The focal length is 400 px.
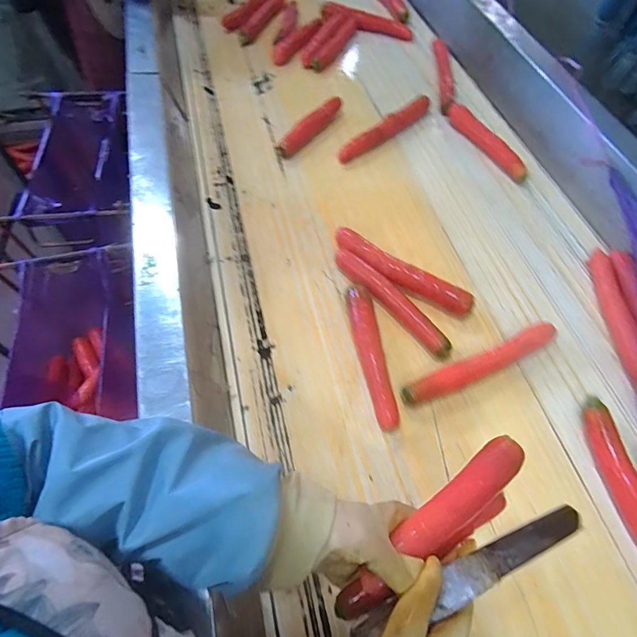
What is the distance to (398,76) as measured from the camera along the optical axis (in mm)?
966

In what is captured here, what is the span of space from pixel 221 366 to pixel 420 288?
1.023 feet

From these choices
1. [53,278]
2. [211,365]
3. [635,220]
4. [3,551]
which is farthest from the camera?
[53,278]

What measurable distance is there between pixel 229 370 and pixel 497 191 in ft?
1.962

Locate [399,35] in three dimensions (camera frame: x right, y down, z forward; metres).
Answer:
(0.217, -0.759, 1.075)

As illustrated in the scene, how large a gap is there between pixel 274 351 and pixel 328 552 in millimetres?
300

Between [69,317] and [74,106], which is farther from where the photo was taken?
[74,106]

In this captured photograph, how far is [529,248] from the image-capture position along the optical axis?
695 mm

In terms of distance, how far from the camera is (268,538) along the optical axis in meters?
0.297

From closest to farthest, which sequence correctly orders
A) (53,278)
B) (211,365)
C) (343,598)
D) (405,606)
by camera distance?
(405,606), (343,598), (211,365), (53,278)

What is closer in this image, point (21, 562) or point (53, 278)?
point (21, 562)

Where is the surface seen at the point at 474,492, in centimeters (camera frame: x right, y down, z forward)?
(15.0, 16.7, 38.5)

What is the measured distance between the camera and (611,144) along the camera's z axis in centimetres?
65.2

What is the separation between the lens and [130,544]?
26.6 cm

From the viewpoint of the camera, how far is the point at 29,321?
91.0cm

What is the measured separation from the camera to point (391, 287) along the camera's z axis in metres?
0.626

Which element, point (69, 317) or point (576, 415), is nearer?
point (576, 415)

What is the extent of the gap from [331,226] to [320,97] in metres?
0.416

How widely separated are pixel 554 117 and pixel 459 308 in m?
0.437

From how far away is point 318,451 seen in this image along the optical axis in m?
0.502

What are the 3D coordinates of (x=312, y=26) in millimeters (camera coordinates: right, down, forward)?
(-15, -751, 1031)

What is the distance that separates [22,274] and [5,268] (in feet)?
0.113

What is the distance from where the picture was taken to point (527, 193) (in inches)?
29.86
